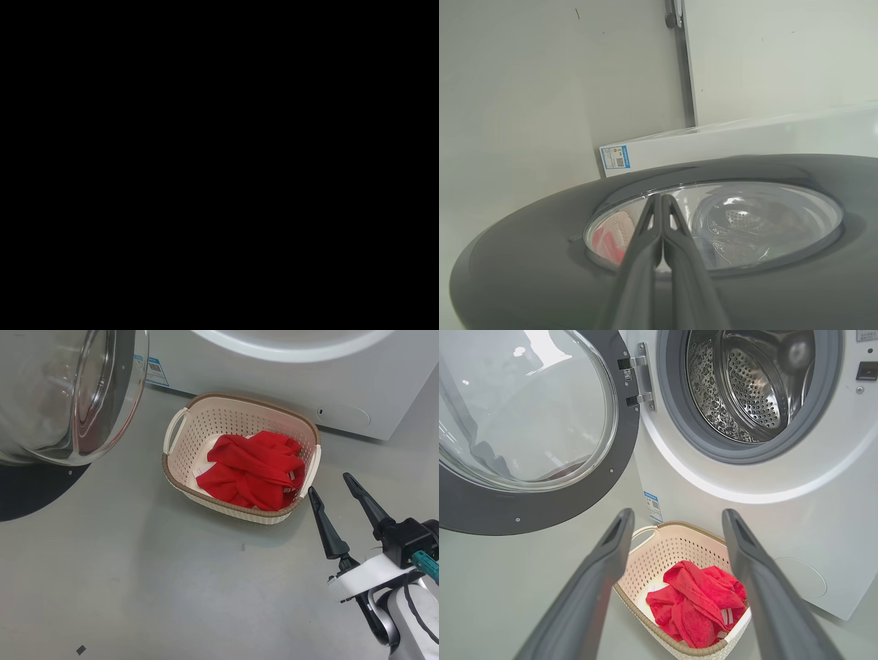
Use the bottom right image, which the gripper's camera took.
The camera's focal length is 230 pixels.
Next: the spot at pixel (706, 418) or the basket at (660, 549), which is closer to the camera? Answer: spot at pixel (706, 418)
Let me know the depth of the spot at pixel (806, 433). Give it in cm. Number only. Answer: 32.9
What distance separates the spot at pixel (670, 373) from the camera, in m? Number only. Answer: 0.450
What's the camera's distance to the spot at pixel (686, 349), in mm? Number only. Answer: 426
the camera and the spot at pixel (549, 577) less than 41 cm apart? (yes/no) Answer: no
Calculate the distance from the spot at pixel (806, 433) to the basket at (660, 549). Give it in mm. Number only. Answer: 430
